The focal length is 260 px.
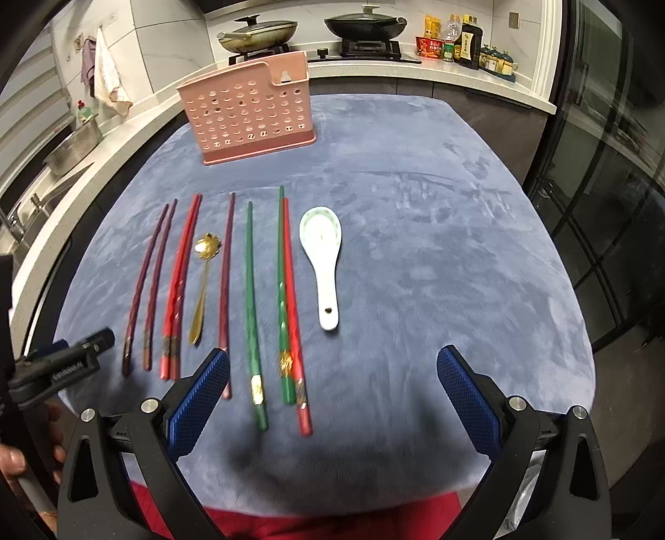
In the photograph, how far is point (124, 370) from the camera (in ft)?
0.58

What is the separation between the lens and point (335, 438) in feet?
0.49

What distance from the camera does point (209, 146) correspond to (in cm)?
32.7

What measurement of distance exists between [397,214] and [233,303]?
0.606 feet

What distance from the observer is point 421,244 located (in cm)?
23.4

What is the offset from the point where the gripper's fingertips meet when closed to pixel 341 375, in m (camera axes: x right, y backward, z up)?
(0.004, -0.047, -0.032)

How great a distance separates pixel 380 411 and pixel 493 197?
283mm

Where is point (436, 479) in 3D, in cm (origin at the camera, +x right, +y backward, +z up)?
(6.9, -12.5, -13.7)

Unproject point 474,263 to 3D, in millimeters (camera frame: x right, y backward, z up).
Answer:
(133, -218, 15)

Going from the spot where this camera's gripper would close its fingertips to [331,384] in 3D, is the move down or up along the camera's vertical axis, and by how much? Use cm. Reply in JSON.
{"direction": "down", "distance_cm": 3.8}

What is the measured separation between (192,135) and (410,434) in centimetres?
64.8

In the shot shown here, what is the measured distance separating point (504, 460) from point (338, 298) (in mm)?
175

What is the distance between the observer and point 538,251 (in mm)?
221

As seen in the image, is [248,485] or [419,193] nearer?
[248,485]

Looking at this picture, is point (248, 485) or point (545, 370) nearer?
point (248, 485)

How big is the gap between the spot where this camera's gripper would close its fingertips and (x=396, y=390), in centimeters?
7.0

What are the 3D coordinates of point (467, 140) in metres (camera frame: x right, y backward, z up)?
(0.231, -0.357, 0.241)

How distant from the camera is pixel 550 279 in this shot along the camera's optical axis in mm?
201

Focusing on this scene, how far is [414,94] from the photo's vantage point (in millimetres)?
640

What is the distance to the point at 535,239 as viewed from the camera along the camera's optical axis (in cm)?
23.1

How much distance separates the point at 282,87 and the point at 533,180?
113.4cm

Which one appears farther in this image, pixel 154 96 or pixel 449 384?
pixel 154 96

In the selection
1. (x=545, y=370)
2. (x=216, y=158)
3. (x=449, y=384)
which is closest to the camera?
(x=449, y=384)

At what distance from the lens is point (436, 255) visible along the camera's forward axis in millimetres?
227

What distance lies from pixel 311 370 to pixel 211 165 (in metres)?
0.35

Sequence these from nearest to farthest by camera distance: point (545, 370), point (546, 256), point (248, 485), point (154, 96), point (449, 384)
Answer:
point (449, 384) < point (248, 485) < point (545, 370) < point (546, 256) < point (154, 96)

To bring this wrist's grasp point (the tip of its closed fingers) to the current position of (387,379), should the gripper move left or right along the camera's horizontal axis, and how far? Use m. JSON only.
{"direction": "right", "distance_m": 0.037}
